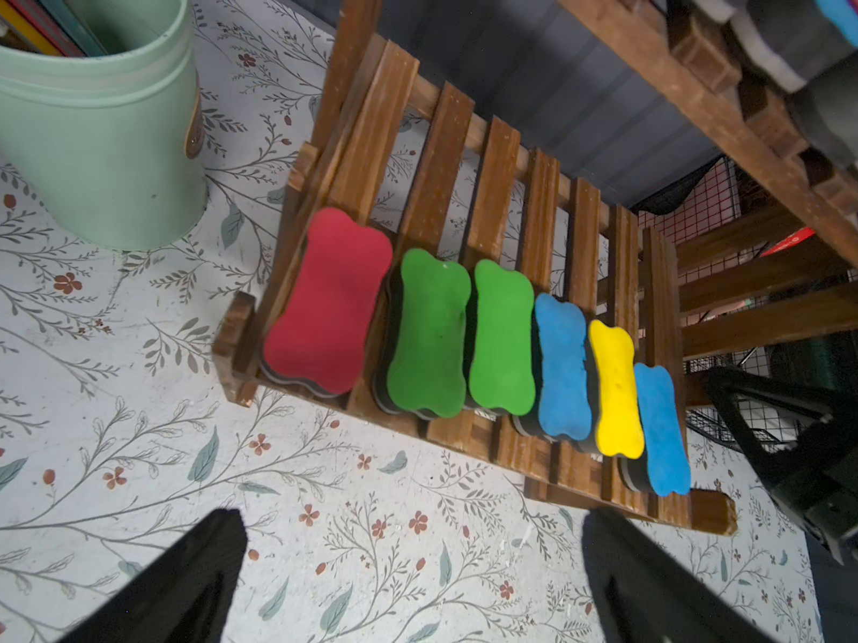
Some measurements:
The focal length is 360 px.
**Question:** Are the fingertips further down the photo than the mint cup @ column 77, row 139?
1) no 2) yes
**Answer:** 2

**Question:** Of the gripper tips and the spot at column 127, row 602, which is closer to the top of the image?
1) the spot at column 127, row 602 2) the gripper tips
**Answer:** 2

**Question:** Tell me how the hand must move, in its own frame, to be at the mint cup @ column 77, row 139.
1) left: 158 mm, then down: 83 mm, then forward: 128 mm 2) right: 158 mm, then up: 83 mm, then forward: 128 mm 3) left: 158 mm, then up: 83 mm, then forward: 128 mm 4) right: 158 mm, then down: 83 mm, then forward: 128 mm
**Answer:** 3

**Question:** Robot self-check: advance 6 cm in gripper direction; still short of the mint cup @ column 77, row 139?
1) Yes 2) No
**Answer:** 1

